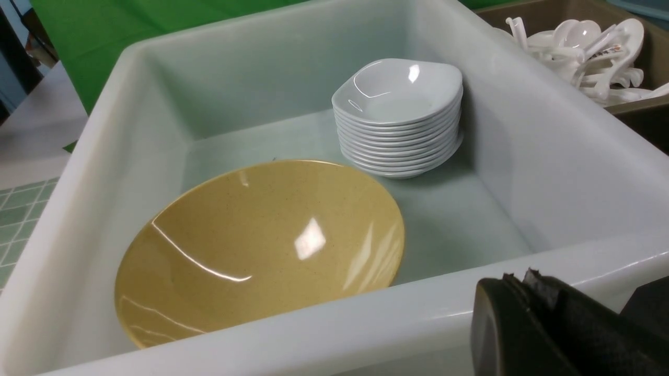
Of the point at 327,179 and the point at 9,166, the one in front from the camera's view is the point at 327,179.
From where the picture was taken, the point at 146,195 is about 48 centimetres away.
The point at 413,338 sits 21 centimetres from the camera.
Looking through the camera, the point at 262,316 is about 38 centimetres away.
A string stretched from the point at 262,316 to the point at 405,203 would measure 20 centimetres.
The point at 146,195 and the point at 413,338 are 36 centimetres apart.
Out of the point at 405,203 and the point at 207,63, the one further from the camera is the point at 207,63.
